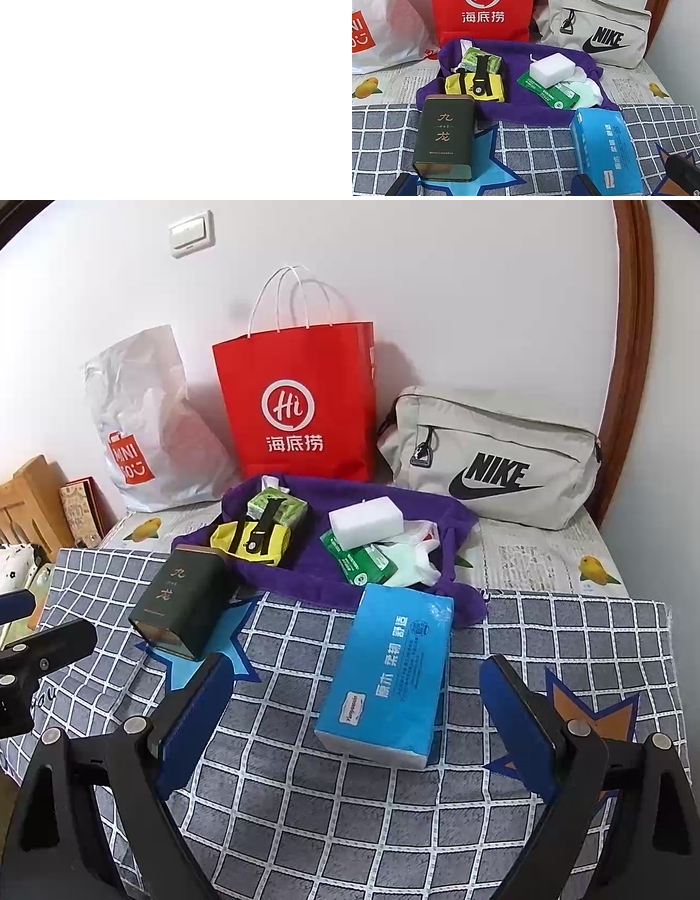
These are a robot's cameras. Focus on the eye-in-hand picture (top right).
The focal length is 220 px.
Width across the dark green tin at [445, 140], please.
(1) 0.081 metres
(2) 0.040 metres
1
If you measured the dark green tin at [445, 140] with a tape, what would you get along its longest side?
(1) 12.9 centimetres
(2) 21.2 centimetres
1
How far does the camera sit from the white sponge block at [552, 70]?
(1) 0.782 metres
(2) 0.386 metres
2
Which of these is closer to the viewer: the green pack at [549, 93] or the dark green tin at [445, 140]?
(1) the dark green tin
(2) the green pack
1
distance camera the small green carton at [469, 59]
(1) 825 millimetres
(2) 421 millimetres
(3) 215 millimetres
2
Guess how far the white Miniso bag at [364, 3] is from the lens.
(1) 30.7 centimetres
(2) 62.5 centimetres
1
